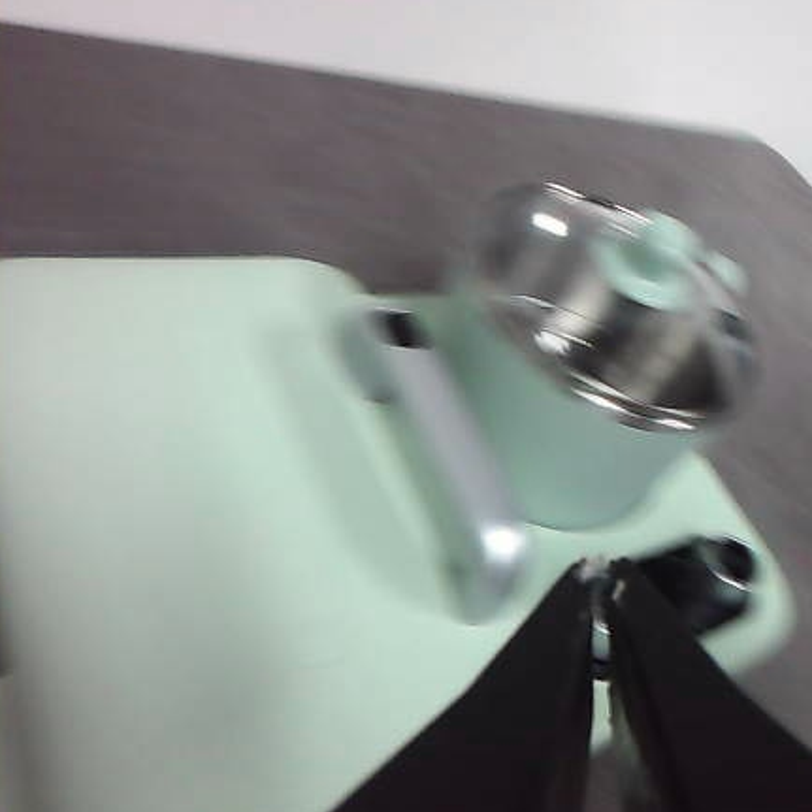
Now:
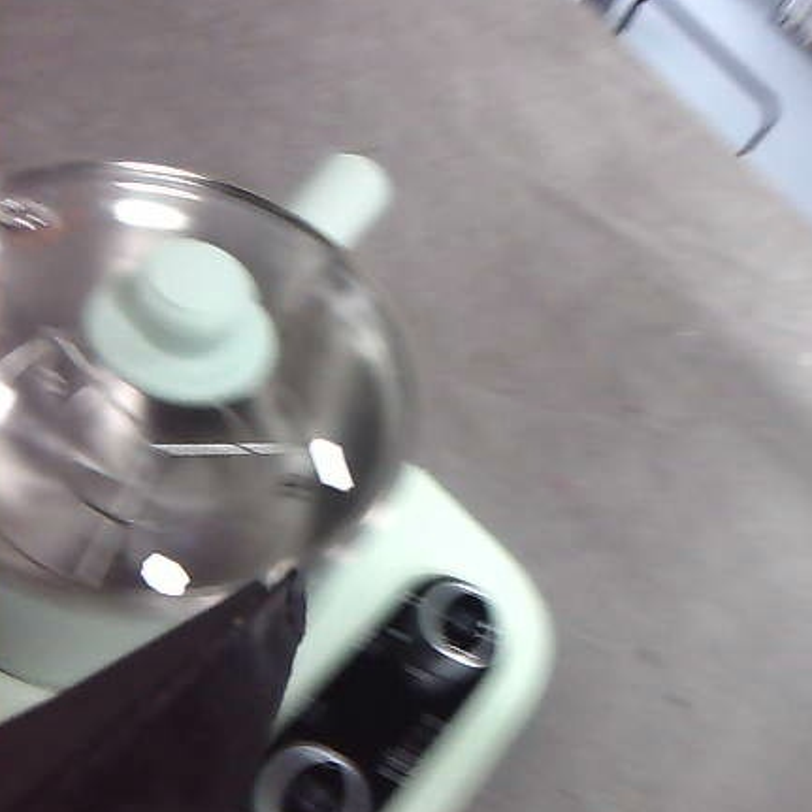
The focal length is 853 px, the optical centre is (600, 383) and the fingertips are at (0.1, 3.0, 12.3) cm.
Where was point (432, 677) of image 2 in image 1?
[701, 595]
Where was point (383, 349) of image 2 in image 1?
[743, 352]
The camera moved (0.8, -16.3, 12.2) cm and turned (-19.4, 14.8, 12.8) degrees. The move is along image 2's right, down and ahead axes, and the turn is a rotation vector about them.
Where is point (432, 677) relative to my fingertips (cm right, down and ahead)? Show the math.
Same point in image 1: (701, 595)
Lens distortion: small
Corrected for the turn = (701, 595) rotated by (19.4, -14.8, -12.8) degrees = (491, 300)
Shift in y = 300 - 677 = -377 px
Pixels from centre = 300 - 383 = -83 px
Depth = (focal length * move down - pixels from centre * move ahead) / shift = (853 * (-16.3) - (-83) * 12.2) / (-377) = (-13903.9 - (-1012.6)) / (-377) = -12891.3 / (-377) = 34.2 cm
Right of the camera = (x - centre x) * depth / focal length = (432 - 600) * 34.2 / 853 = -6.7 cm
Down from the camera = (y - centre y) * depth / focal length = (677 - 383) * 34.2 / 853 = 11.8 cm
Offset = (right, down, depth) - fingertips = (-6.7, 11.8, 34.2) - (0.1, 3.0, 12.3) = (-6.8, 8.8, 21.9) cm
Is that point where the fingertips would close? no
